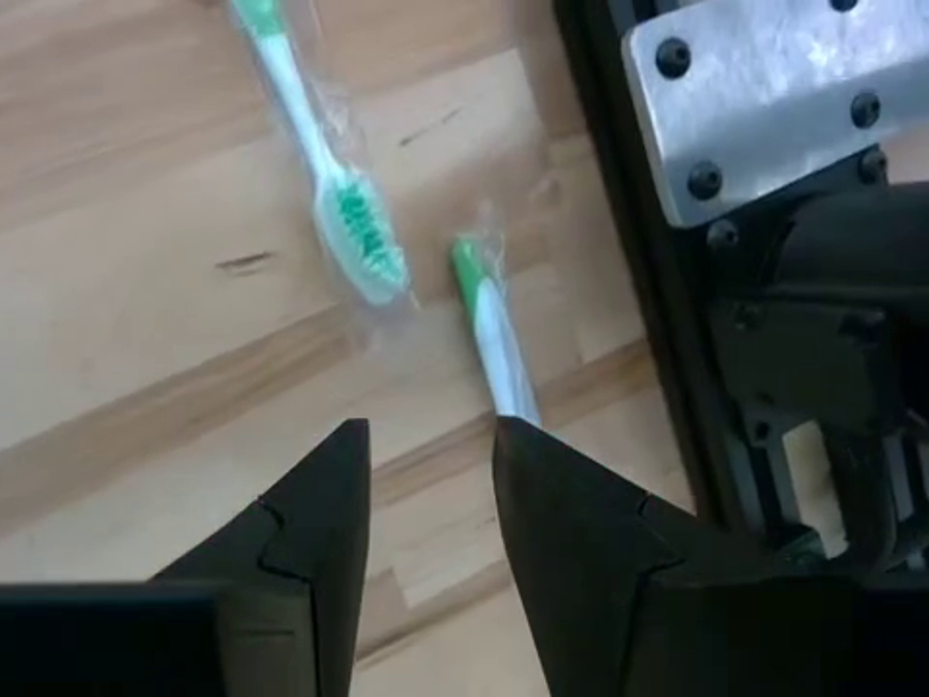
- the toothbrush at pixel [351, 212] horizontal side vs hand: Left
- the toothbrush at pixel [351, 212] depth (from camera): 6 in
